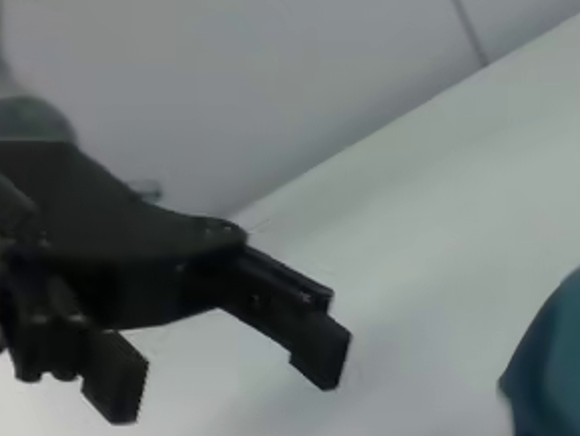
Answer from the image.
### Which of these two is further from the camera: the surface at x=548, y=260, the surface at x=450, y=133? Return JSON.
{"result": "surface at x=450, y=133"}

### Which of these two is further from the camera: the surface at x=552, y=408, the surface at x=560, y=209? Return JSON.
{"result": "surface at x=560, y=209"}

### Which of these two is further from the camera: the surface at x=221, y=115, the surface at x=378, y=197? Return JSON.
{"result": "surface at x=221, y=115"}

